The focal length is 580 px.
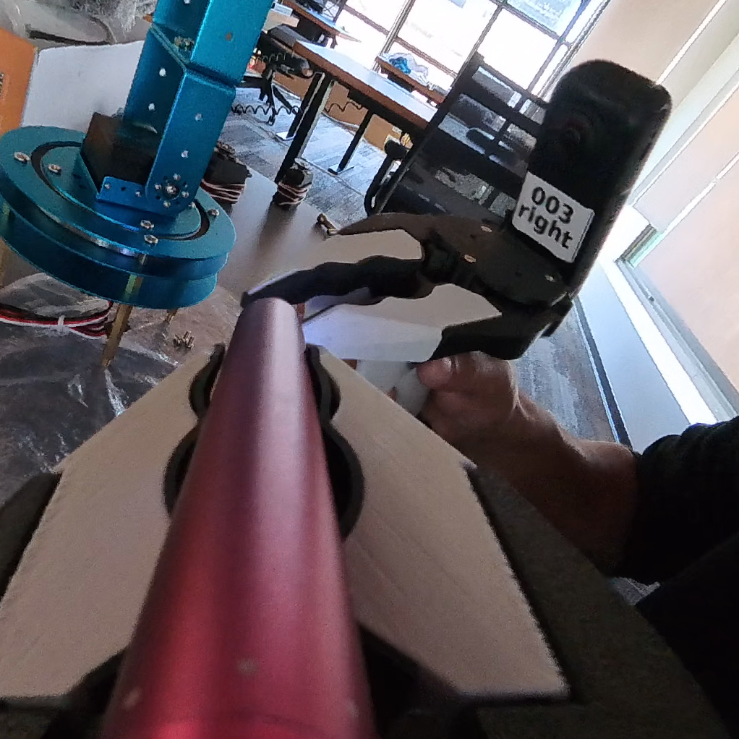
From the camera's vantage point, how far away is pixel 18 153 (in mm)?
250

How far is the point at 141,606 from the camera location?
60 mm

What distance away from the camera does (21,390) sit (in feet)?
0.80

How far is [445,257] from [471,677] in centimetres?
23.7

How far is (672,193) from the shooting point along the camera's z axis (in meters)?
4.74

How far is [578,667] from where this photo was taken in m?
0.07

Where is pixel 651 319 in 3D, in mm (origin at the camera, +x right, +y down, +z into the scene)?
(1642, -276, 3935)

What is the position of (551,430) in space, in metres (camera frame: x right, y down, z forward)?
(0.103, 0.039, 0.373)

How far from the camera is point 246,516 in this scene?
6.8 centimetres

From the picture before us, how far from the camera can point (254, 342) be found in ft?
0.41

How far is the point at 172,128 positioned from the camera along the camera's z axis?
0.828 ft

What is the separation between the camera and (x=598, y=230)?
0.28 meters

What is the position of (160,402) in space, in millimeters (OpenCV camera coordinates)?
(-40, 6, 105)

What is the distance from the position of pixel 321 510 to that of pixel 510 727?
0.102 feet
